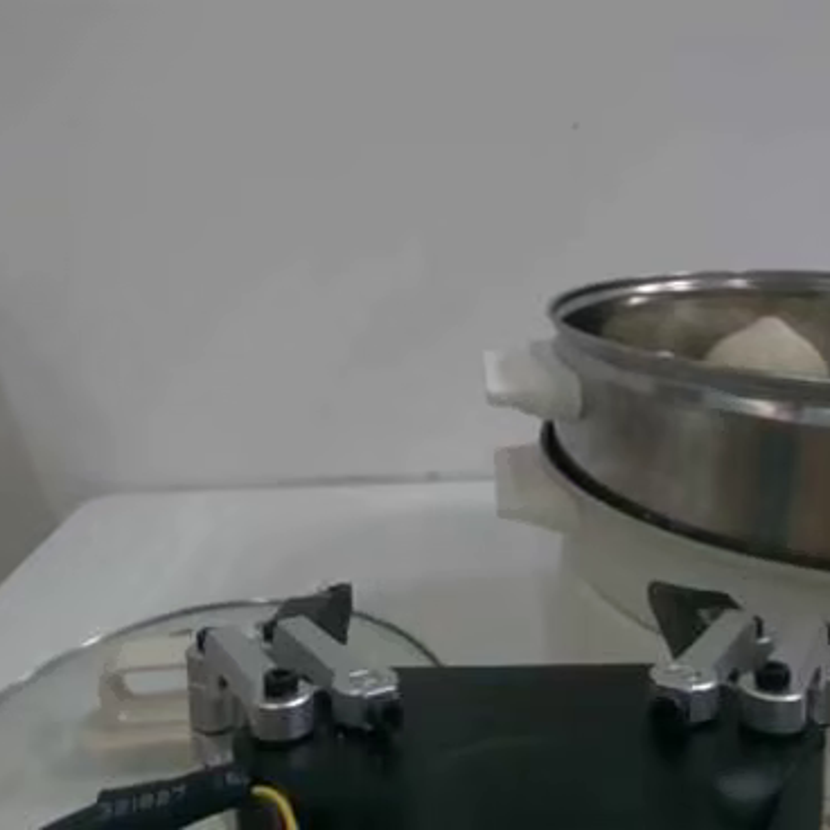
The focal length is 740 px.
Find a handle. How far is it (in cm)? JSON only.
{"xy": [531, 382], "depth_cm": 35.3}
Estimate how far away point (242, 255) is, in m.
0.655
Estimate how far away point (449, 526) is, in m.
0.635
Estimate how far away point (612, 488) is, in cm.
33.5
